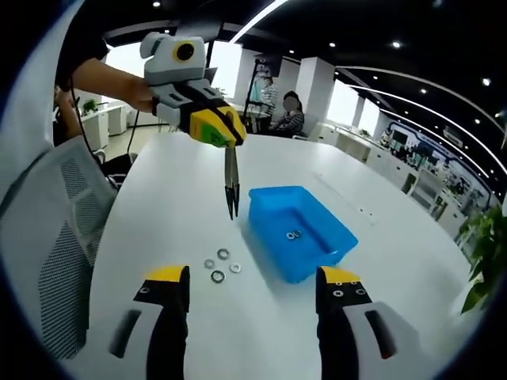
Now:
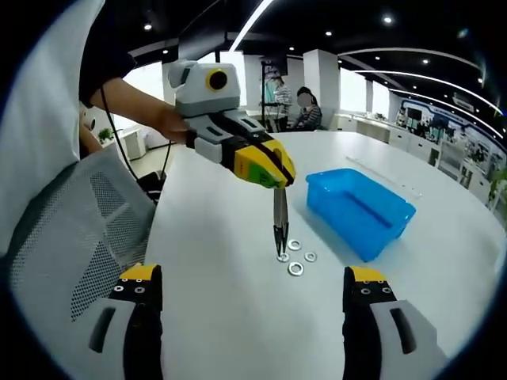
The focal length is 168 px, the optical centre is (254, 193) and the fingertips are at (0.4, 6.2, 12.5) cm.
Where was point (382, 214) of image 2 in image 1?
[325, 238]
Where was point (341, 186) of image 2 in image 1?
[288, 203]
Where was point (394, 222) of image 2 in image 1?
[335, 248]
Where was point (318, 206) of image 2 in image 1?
[257, 221]
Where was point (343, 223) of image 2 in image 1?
[277, 243]
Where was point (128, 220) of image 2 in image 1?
[89, 205]
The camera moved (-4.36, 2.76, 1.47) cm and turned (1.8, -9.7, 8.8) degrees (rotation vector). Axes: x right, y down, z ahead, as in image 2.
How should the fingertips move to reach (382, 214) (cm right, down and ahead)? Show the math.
In image 1: (325, 238)
Lens distortion: too large to triangulate
Depth ≈ 22.8 cm
Right of the camera ≈ 22.3 cm
Down from the camera ≈ 3.7 cm
Offset = (right, down, depth) - fingertips = (22.3, 3.7, 22.8) - (0.4, 6.2, 12.5) = (21.9, -2.5, 10.3) cm
Between the fingers? no
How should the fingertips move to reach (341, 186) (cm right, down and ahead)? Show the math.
In image 1: (288, 203)
Lens distortion: too large to triangulate
Depth ≈ 30.4 cm
Right of the camera ≈ 17.6 cm
Down from the camera ≈ -1.4 cm
Offset = (right, down, depth) - fingertips = (17.6, -1.4, 30.4) - (0.4, 6.2, 12.5) = (17.2, -7.6, 17.9) cm
Between the fingers? no
